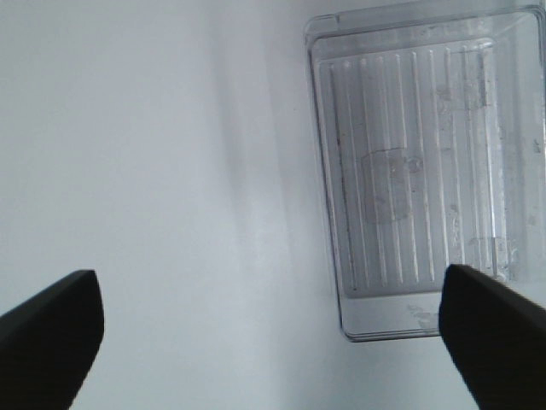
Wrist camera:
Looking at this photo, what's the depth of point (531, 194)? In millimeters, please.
293 mm
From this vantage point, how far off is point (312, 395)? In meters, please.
0.321 m
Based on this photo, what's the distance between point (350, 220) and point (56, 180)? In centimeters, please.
21.5 cm
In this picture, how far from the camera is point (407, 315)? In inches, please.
12.2 in
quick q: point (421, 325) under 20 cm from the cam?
no
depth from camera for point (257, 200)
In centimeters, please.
30.4 cm
